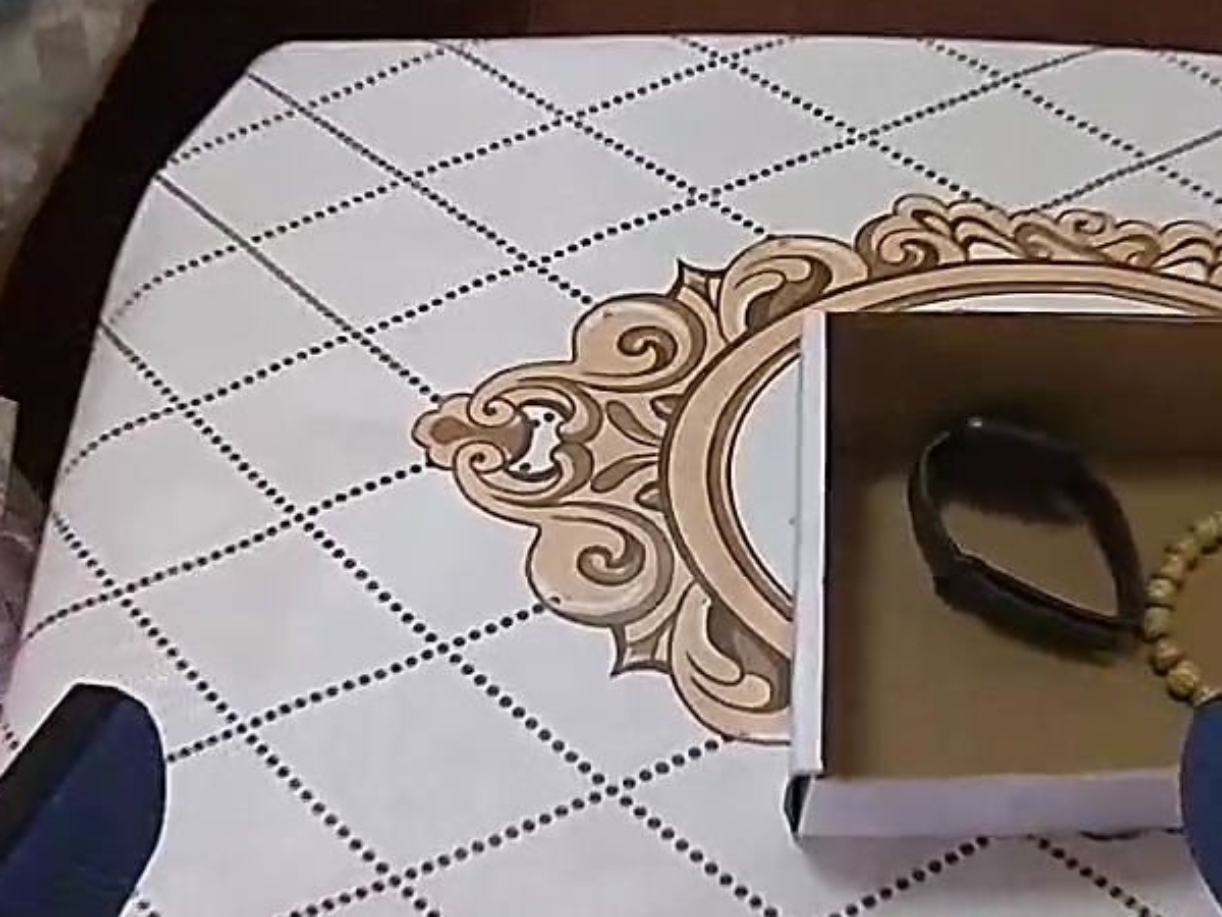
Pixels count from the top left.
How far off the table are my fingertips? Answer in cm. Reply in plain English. The tool tip's height over the table is 19.6 cm.
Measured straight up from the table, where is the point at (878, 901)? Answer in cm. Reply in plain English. Relative to the table, the height of the point at (878, 901) is 0.0 cm.
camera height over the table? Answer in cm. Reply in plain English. The lens's height over the table is 32.3 cm.
